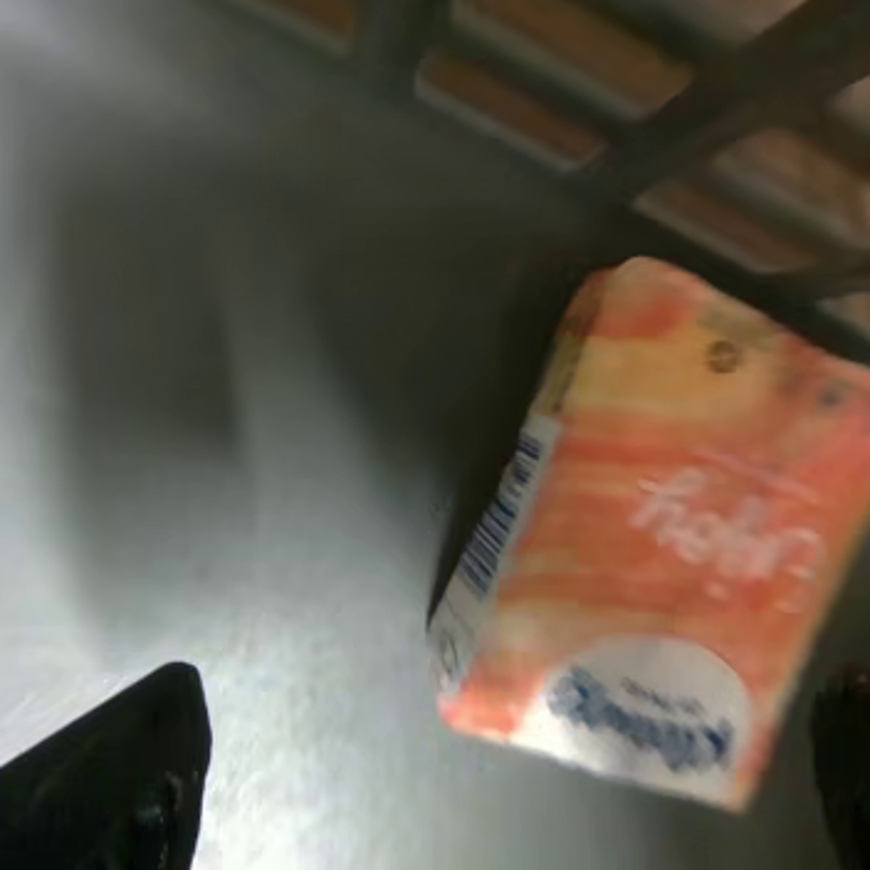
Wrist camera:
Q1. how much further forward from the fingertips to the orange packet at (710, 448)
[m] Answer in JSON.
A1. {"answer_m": 0.027}

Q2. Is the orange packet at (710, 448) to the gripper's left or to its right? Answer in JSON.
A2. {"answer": "right"}

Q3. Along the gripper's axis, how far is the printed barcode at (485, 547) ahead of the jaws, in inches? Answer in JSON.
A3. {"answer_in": 1.1}

